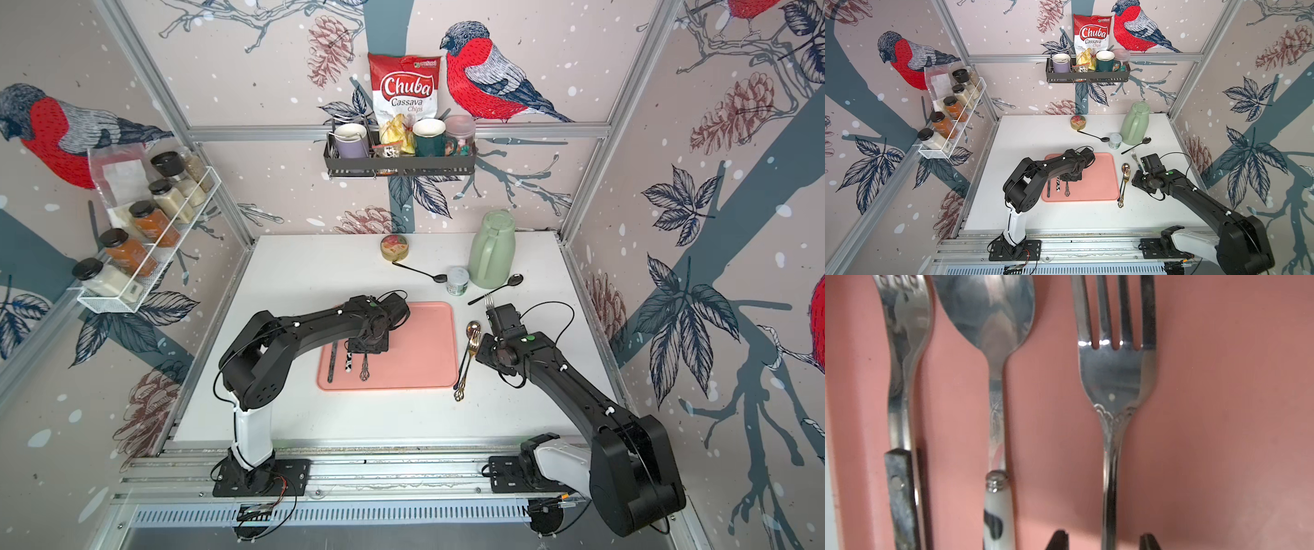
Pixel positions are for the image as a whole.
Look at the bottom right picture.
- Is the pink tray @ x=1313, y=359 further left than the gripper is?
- no
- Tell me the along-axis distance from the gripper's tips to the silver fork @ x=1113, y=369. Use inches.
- To be level with the silver fork @ x=1113, y=369, the gripper must still advance 0.9 in.
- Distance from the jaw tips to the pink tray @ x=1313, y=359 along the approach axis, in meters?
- Looking down the gripper's axis, the fingertips are behind the pink tray @ x=1313, y=359 by 0.014 m.
